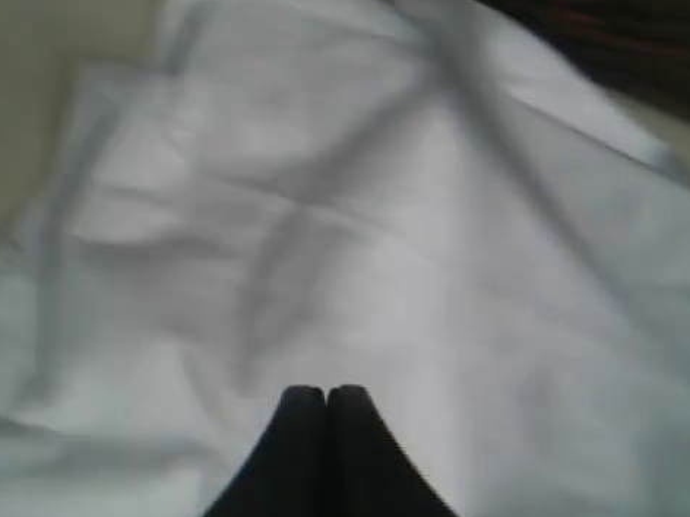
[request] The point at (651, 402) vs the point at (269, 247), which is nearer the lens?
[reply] point at (651, 402)
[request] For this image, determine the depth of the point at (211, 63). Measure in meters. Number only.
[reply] 0.349
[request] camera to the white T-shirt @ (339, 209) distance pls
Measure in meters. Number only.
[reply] 0.302
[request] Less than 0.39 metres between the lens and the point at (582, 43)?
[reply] yes
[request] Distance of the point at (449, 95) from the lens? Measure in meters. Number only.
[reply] 0.311
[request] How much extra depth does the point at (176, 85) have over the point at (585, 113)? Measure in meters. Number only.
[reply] 0.053
